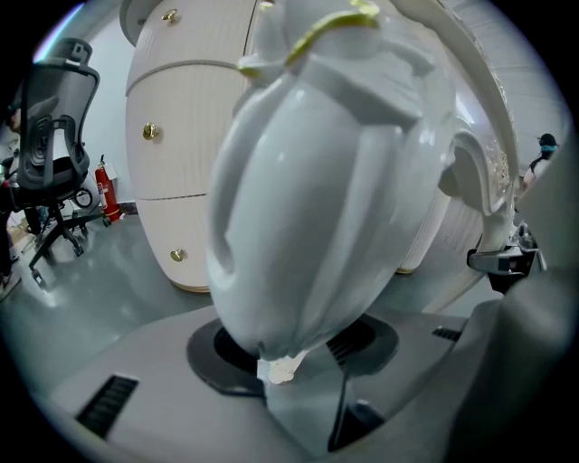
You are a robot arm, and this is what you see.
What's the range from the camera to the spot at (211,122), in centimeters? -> 13.4 cm
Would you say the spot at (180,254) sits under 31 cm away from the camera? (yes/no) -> yes
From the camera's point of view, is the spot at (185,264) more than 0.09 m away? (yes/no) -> yes
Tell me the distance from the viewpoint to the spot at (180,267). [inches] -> 7.9 in
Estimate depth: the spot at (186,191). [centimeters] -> 15.7 cm
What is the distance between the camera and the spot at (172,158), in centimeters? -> 12.9 cm
